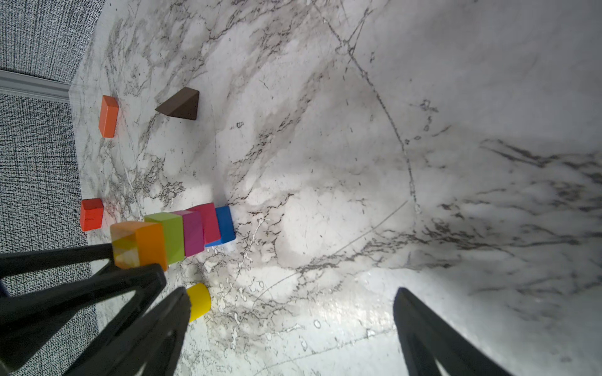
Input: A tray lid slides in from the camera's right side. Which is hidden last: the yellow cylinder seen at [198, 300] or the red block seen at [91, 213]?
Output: the red block
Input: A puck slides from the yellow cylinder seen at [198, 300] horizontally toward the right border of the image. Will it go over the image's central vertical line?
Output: yes
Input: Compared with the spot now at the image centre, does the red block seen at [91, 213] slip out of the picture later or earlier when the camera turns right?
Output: earlier
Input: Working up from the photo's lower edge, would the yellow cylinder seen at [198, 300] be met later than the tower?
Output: no
